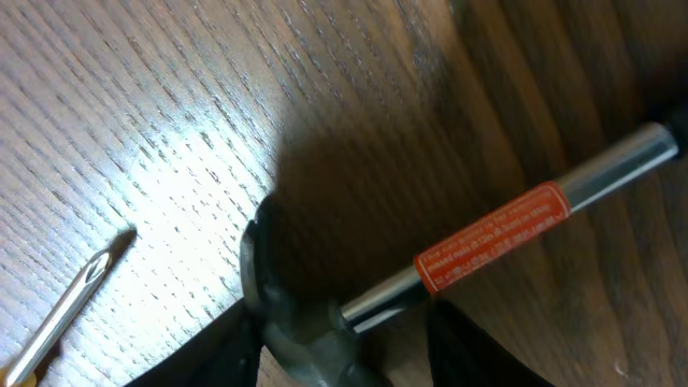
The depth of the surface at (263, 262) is 8 cm.
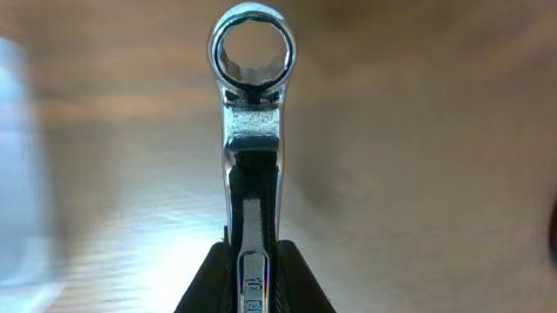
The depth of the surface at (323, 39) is 20 cm.
